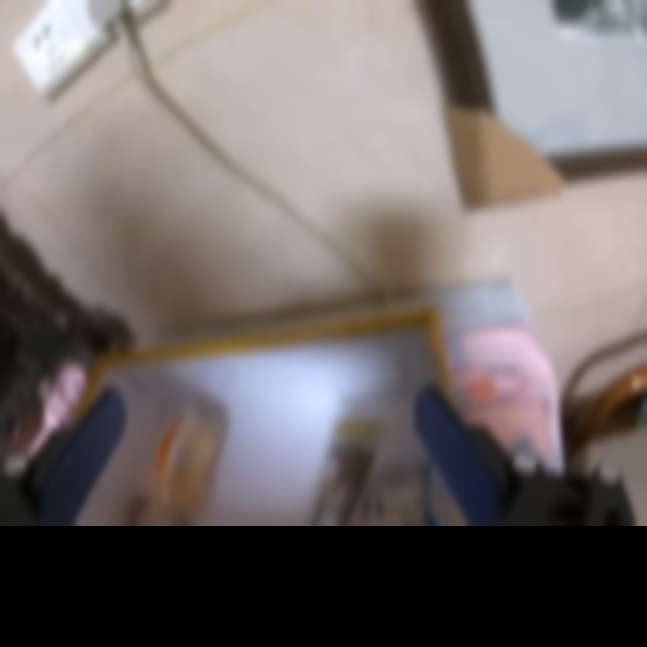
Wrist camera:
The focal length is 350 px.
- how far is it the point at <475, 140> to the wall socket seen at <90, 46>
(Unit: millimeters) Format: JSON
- {"estimate_mm": 326}
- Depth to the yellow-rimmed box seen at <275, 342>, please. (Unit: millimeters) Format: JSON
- {"estimate_mm": 253}
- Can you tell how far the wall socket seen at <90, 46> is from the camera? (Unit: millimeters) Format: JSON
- {"estimate_mm": 216}
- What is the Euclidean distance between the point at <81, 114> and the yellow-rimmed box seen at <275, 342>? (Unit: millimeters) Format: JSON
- {"estimate_mm": 291}
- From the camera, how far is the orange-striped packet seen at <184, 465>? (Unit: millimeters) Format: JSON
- {"estimate_mm": 278}
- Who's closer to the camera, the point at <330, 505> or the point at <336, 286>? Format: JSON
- {"estimate": "point at <330, 505>"}
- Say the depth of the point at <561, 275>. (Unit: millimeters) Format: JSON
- {"estimate_mm": 357}
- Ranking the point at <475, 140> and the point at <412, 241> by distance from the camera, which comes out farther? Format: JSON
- {"estimate": "point at <412, 241>"}
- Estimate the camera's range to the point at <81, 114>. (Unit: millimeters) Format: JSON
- {"estimate_mm": 265}
